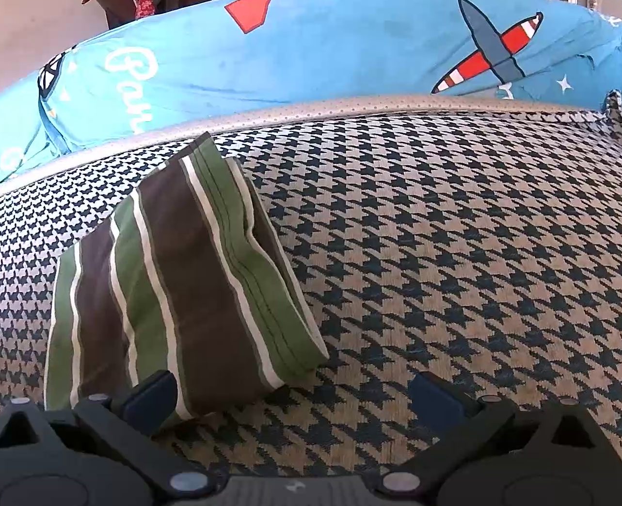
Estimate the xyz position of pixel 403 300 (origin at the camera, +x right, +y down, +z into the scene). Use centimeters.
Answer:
(5.7, 2.8, 21.5)

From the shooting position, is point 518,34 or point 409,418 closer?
point 409,418

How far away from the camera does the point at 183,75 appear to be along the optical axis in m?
0.417

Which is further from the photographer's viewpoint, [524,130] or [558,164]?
[524,130]

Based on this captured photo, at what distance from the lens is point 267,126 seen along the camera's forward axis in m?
0.419

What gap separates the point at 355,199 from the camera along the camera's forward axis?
28.8 cm

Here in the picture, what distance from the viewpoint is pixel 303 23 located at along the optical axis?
0.383 metres

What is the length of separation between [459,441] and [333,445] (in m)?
0.108

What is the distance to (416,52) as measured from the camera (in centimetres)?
38.9

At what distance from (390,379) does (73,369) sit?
0.649 feet

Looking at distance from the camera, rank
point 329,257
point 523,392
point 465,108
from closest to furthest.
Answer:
point 523,392, point 329,257, point 465,108

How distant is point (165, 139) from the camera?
428 mm

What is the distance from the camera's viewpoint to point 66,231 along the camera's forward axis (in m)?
0.331

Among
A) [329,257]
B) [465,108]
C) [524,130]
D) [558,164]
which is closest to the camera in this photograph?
[329,257]

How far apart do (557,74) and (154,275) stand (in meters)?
0.539

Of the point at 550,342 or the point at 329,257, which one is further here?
the point at 329,257

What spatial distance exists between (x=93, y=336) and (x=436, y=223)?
0.255 meters

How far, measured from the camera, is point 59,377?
187 mm

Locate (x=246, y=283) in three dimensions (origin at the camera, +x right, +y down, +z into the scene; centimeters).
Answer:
(-3.6, 1.7, 19.7)

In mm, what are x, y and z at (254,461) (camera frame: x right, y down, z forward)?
(-27, 101, 155)

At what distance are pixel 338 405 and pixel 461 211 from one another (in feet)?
0.574

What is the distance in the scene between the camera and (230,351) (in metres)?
0.171

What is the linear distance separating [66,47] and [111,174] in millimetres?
1626
